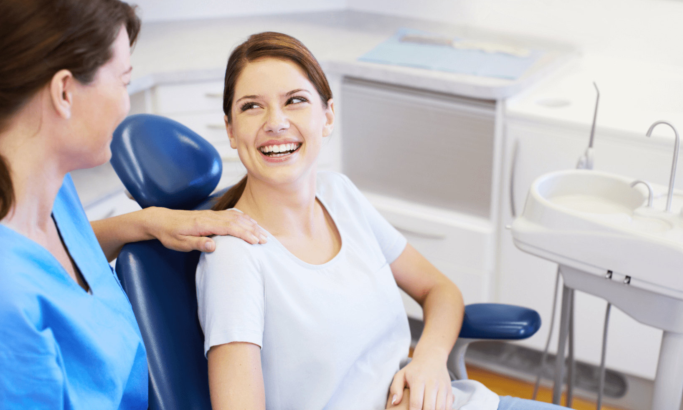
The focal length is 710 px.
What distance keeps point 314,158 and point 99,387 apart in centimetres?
52

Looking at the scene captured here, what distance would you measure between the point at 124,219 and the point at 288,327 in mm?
342

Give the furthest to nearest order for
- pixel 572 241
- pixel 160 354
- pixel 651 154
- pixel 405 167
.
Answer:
pixel 405 167
pixel 651 154
pixel 572 241
pixel 160 354

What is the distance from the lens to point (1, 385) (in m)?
0.81

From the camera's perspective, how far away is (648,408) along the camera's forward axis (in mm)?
2214

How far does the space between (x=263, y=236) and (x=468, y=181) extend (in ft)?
3.92

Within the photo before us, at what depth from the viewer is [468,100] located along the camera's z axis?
2115 mm

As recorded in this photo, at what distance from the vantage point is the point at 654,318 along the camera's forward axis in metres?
1.37

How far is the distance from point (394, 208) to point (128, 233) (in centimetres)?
130

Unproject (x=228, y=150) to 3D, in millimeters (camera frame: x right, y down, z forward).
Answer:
(-369, -180, 2326)

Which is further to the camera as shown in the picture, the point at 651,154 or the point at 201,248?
the point at 651,154

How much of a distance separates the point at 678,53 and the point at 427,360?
1.57 meters

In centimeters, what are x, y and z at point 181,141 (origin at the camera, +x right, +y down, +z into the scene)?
(-29, -12, 129)

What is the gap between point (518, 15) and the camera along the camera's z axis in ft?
8.38

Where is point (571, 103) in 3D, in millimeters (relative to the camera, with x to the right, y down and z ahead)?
(680, -299, 2105)

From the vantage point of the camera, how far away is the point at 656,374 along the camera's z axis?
4.63ft

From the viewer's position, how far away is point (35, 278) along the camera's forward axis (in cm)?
87

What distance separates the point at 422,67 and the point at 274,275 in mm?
1204

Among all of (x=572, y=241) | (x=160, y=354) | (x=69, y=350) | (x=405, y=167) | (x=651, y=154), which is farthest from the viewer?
(x=405, y=167)

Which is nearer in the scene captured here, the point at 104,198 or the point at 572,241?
the point at 572,241

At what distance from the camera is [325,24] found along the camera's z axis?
8.93 ft

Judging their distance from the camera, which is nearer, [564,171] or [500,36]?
[564,171]

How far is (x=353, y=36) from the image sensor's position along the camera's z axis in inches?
99.9
